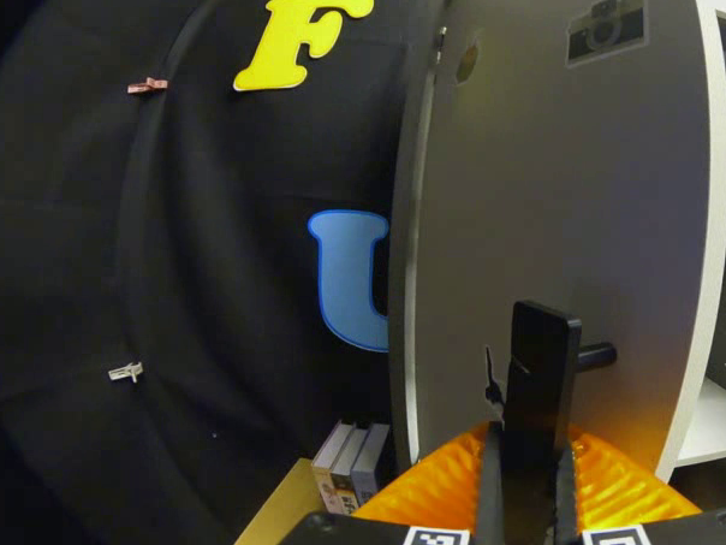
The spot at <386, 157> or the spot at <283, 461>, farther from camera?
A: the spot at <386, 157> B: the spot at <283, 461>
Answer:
B
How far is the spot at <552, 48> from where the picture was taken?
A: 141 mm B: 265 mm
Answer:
A
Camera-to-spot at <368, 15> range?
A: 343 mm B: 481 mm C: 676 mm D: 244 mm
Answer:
C
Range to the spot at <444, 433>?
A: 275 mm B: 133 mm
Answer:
A
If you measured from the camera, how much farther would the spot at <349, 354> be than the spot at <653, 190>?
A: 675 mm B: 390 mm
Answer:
A
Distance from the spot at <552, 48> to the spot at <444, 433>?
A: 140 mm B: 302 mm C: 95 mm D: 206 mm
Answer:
B
